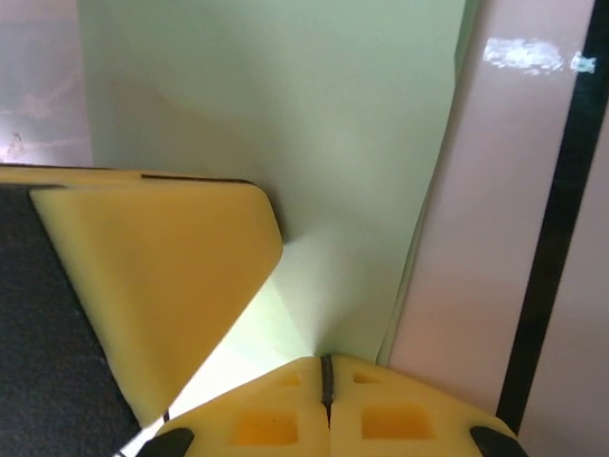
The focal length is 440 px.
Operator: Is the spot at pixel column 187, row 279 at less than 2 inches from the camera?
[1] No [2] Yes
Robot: 1
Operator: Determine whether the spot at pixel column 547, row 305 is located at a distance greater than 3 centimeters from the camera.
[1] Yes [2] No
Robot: 1
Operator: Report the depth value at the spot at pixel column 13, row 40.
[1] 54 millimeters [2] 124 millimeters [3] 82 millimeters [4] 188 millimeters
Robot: 2
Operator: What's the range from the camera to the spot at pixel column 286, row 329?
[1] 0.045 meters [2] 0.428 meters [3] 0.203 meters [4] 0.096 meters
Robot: 4
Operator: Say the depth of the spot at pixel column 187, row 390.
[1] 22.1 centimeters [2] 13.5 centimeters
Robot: 2
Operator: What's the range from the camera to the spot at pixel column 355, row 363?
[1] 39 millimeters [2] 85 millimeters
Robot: 2
